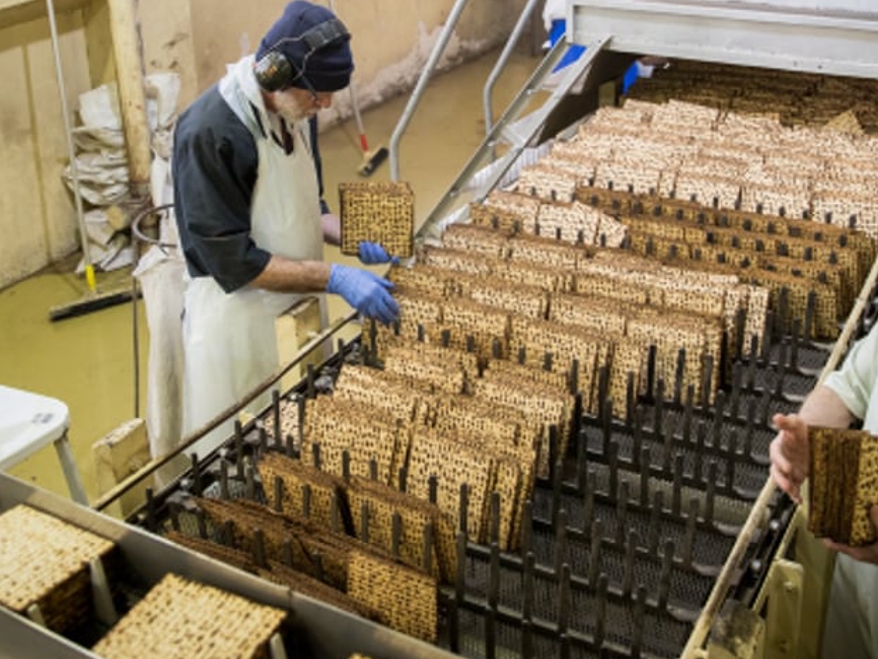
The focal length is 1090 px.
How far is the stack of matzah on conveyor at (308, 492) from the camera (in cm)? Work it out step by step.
Edges: (260, 457), (349, 532)
Actual size ~ 22.8 cm
Apparent size = sqrt((349 - 260)**2 + (532 - 457)**2) = 116 px
Depth = focal length * actual size / apparent size = 1090 * 22.8 / 116 = 214.2 cm
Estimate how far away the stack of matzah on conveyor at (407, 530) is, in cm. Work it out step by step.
Edges: (345, 498), (457, 552)
Actual size ~ 23.8 cm
Apparent size = sqrt((457 - 345)**2 + (552 - 498)**2) = 124 px
Depth = focal length * actual size / apparent size = 1090 * 23.8 / 124 = 209.2 cm
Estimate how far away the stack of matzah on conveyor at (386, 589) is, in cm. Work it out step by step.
Edges: (346, 576), (438, 613)
Actual size ~ 16.3 cm
Apparent size = sqrt((438 - 346)**2 + (613 - 576)**2) = 99 px
Depth = focal length * actual size / apparent size = 1090 * 16.3 / 99 = 179.5 cm
